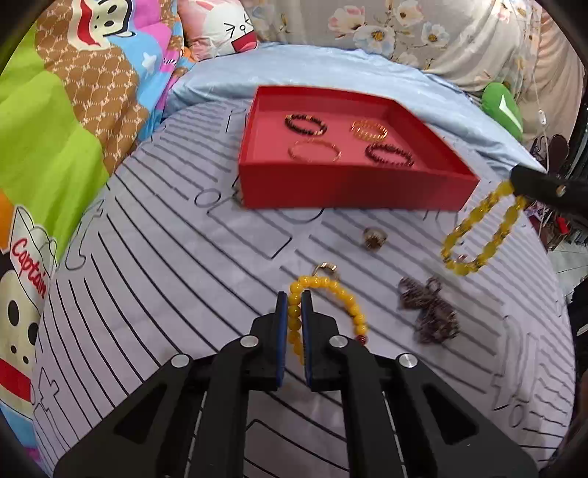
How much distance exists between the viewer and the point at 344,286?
0.16 metres

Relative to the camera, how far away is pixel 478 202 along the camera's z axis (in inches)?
9.11

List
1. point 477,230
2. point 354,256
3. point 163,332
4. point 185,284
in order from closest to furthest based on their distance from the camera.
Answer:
point 163,332, point 185,284, point 354,256, point 477,230

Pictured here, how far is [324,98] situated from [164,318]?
14.58 inches

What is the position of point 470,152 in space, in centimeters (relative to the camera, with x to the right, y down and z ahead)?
(37.1, -18.2, 34.2)

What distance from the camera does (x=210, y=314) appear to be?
0.14 meters

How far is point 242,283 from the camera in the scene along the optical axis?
0.504ft

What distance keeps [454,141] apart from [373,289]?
429 mm

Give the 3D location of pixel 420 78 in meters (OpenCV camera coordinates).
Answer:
(0.607, -0.767, 0.744)

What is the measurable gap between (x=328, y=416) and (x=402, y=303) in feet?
0.31

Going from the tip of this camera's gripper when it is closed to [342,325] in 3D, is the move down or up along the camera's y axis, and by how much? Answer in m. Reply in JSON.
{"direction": "down", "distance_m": 0.022}

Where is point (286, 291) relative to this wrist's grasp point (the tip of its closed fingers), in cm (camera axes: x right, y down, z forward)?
(-0.5, 0.1, 2.2)

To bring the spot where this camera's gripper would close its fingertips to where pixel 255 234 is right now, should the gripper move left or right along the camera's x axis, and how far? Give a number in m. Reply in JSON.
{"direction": "left", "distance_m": 0.030}

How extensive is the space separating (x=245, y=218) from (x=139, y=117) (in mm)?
298

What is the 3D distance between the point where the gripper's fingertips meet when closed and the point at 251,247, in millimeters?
59

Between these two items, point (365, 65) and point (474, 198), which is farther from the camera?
point (365, 65)

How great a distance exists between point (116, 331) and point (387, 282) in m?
0.21

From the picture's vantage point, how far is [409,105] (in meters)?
0.38

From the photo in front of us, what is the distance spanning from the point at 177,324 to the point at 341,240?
0.14m

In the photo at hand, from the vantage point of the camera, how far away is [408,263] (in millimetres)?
171

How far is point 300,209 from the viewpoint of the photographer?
0.646ft

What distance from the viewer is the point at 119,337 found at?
4.58 inches

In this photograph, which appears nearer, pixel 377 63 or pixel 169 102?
pixel 169 102

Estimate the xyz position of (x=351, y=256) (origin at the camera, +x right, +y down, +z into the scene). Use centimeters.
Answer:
(4.5, 1.4, 17.2)

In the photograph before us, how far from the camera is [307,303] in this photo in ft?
0.34

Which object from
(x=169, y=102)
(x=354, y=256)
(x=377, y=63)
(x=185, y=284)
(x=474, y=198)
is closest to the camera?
(x=185, y=284)

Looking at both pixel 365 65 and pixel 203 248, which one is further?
pixel 365 65
